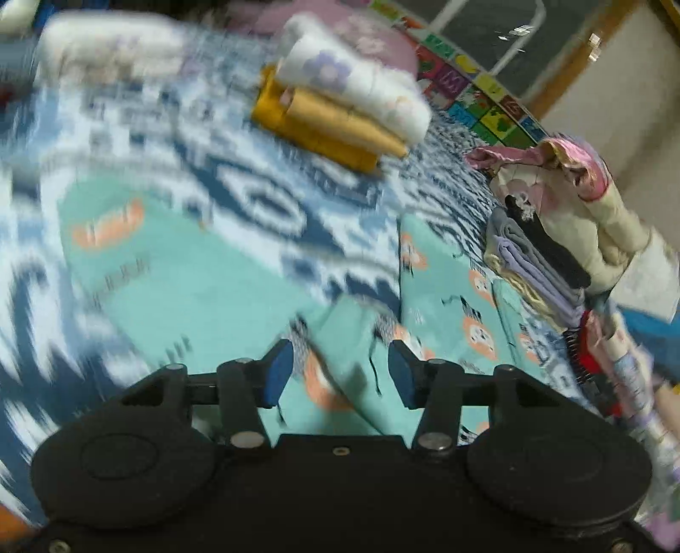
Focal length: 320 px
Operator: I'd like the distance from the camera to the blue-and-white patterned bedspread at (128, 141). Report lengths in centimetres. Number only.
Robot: 21.7
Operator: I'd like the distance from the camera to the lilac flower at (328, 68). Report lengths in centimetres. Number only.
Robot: 30.2
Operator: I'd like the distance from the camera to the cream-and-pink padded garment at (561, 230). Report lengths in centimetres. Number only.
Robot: 80.0
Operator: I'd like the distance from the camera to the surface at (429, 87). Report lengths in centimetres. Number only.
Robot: 146.4
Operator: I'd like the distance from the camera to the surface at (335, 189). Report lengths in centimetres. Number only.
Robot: 35.5
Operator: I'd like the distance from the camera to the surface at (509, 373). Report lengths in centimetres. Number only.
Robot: 8.6
